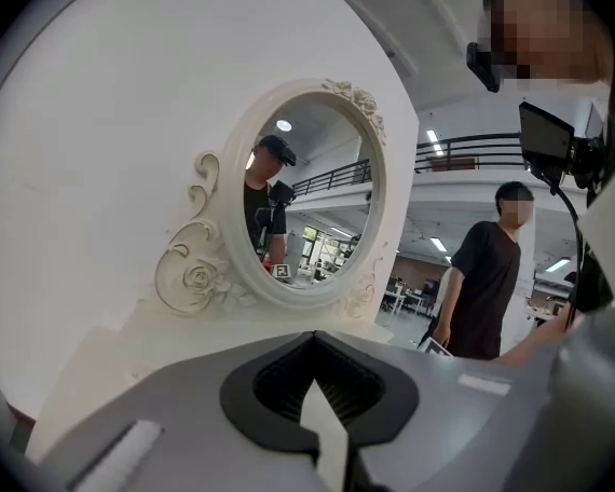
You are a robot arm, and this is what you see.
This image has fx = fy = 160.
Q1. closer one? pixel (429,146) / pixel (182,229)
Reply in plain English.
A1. Pixel (182,229).

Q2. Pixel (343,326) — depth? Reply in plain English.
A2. 51.6 cm, roughly.

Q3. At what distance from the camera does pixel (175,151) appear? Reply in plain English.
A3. 25.5 cm.

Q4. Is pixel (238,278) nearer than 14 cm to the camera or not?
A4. No.

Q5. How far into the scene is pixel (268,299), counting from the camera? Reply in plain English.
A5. 36.0 cm or so.

